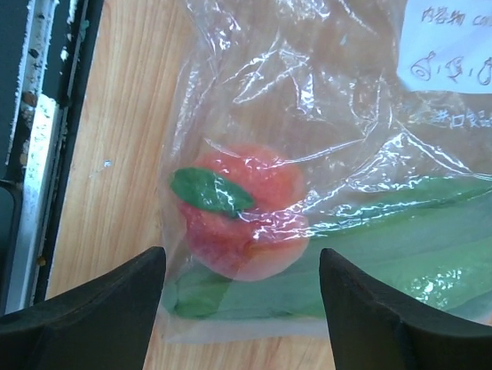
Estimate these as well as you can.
Q1. With the gripper at the image centre, which of its sides is more likely to bump the bag at (401, 157), left or right?
A1. right

Q2. If you pull the bag at (401, 157) toward the centre of the photo, on which side of it are you, right or left?
A2. left

